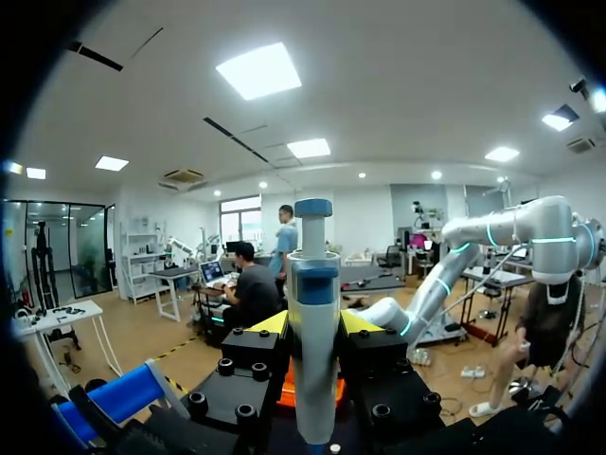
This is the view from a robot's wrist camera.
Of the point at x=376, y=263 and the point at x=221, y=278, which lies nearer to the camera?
The point at x=221, y=278.
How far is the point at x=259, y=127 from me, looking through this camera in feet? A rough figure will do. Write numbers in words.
Seven feet.
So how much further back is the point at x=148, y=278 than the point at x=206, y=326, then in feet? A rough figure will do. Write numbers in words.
Four feet.
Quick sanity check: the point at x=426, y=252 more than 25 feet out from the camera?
No.
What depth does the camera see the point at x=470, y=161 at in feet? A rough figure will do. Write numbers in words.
Ten feet.
